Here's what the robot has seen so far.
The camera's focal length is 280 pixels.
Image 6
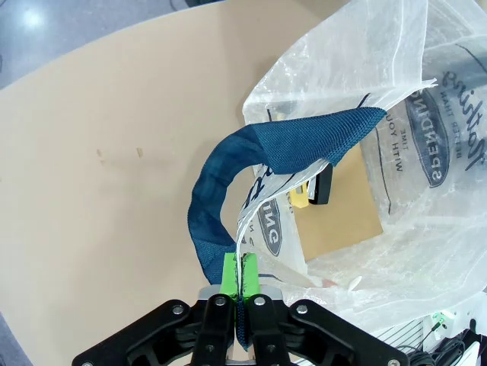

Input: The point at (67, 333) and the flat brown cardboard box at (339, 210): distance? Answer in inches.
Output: That's roughly 18.9 inches.
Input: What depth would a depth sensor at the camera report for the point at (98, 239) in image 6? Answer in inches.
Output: About 13.6 inches.
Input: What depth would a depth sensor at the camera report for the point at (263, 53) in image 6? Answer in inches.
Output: Roughly 14.6 inches from the viewpoint.
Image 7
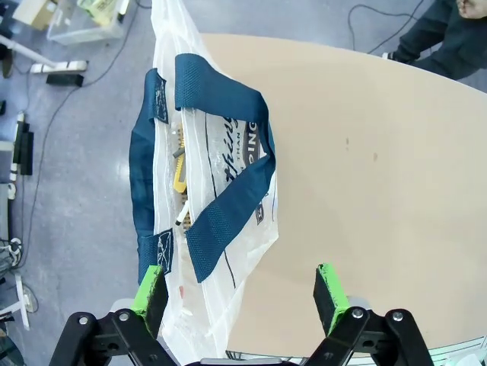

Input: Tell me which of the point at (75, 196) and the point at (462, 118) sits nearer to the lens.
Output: The point at (462, 118) is nearer.
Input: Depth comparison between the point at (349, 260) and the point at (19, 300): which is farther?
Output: I think the point at (19, 300).
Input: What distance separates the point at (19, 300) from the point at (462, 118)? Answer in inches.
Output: About 98.6 inches apart.
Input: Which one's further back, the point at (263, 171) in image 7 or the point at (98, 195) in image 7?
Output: That would be the point at (98, 195) in image 7.
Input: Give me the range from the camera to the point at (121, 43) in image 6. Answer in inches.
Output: The camera is 13.2 inches from the point at (121, 43) in image 6.
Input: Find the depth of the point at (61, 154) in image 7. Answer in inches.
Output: The depth is 54.2 inches.
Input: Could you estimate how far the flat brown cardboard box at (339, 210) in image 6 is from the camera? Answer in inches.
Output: I'd say 15.7 inches.
